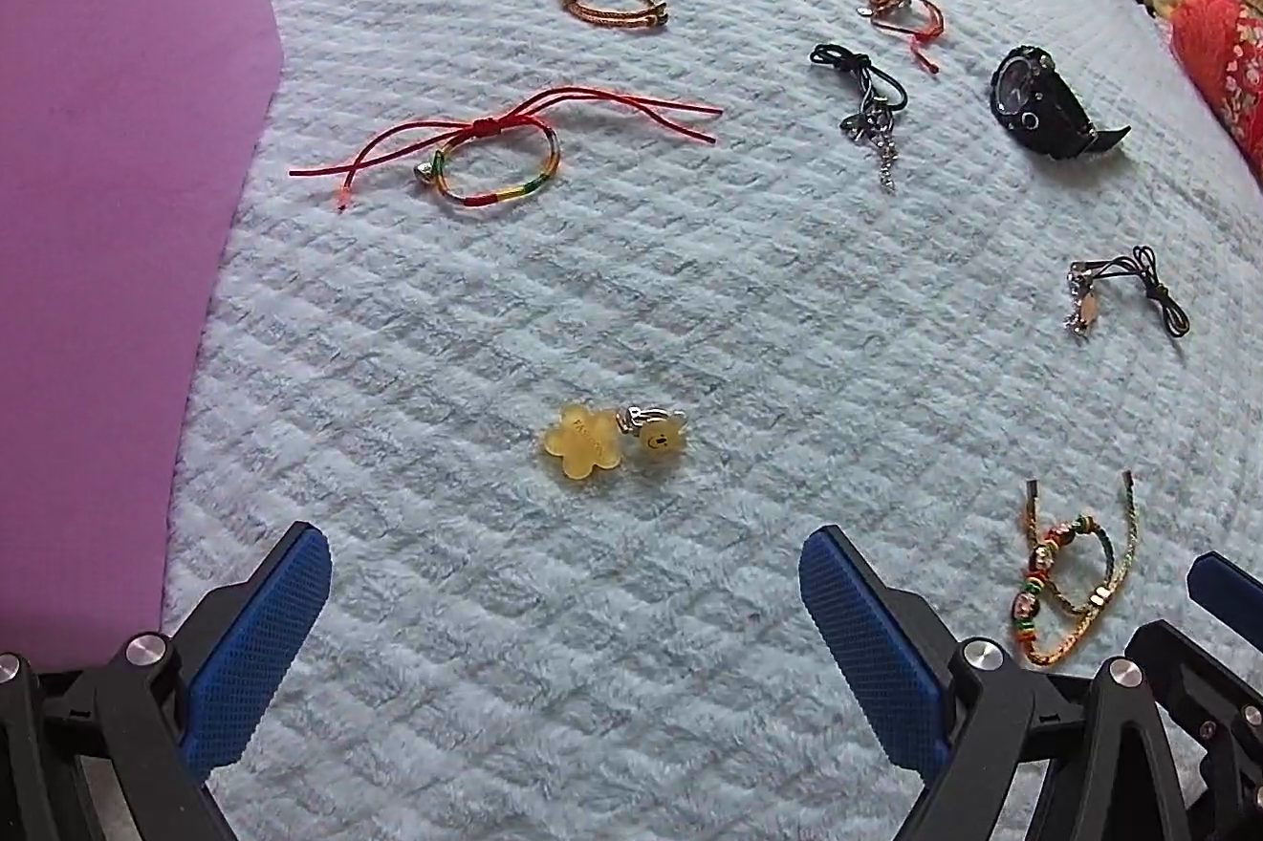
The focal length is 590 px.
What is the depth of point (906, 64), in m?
0.26
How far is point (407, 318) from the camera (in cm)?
17.9
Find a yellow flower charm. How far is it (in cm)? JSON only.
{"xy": [584, 439], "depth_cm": 15.8}
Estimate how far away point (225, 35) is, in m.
0.18
